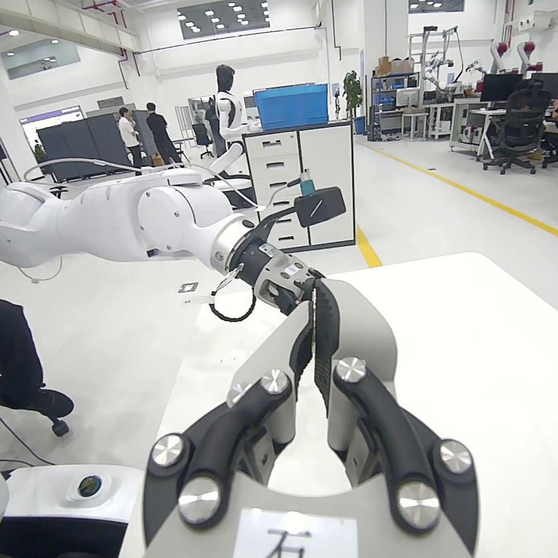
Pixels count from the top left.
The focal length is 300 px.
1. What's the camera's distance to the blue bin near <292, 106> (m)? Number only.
2.050
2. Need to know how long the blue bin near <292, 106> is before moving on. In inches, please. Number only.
19.2
